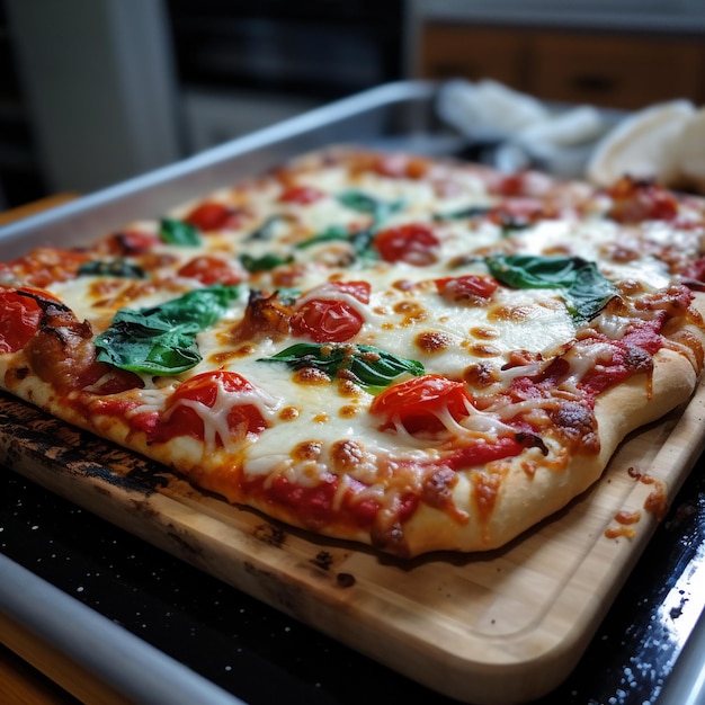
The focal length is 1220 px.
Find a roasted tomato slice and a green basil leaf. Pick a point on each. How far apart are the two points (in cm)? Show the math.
Roasted tomato slice: at (212, 410), depth ~ 34.9 cm
Green basil leaf: at (349, 360), depth ~ 37.3 cm
Difference across the image ~ 4.2 cm
Depth difference = 37.3 - 34.9 = 2.4 cm
Distance = sqrt(difference across the image**2 + depth difference**2) = sqrt(4.2**2 + 2.4**2) = 4.8 cm
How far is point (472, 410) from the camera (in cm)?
34.6
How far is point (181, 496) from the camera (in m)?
0.342
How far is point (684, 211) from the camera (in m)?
0.492
